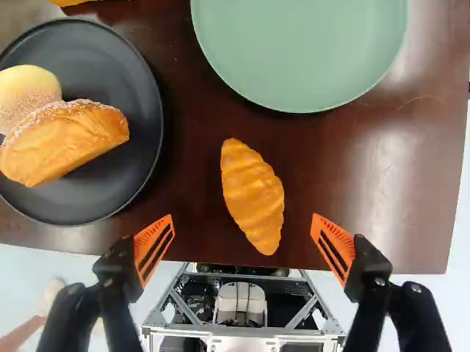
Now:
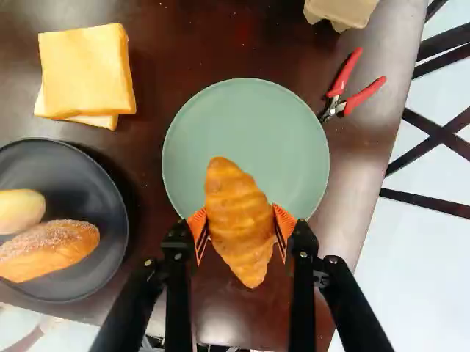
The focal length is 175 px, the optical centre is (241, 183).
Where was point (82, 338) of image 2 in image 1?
hidden
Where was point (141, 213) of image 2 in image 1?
[174, 96]
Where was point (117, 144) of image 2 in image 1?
[137, 16]
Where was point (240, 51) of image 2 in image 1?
out of view
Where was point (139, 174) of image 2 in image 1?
[166, 46]
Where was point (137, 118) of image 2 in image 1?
out of view
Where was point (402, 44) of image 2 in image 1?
out of view
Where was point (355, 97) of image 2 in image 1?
out of view
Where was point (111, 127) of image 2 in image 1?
out of view
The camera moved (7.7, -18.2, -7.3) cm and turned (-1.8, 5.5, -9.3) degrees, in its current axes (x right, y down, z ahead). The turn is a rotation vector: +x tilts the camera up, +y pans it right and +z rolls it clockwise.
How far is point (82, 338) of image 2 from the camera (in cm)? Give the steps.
In image 1: hidden, so can't triangulate
Depth: about 106.1 cm
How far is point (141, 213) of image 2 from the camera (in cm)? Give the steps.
In image 1: (174, 96)
Lens distortion: small
Without the rotation = (174, 96) rotated by (1.8, -5.5, 9.3) degrees = (169, 74)
Shift in y = 74 - 213 = -139 px
Pixels from centre = 74 - 183 = -109 px
Depth = (focal length * move down - pixels from centre * move ahead) / shift = (175 * (-18.2) - (-109) * (-7.3)) / (-139) = (-3185 - 795.7) / (-139) = -3980.7 / (-139) = 28.6 cm
